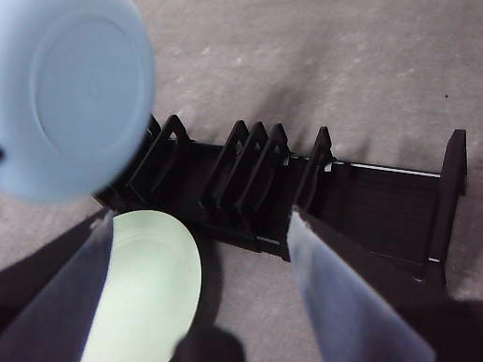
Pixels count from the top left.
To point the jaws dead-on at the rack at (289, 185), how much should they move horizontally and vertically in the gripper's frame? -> Right 3.7 inches, down 5.4 inches.
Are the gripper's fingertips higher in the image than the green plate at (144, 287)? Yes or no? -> Yes.
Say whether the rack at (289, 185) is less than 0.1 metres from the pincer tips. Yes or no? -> No.
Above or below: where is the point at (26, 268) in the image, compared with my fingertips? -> Below.
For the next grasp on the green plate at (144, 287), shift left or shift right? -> Left.
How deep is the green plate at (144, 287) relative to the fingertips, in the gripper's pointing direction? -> About 9.9 inches.
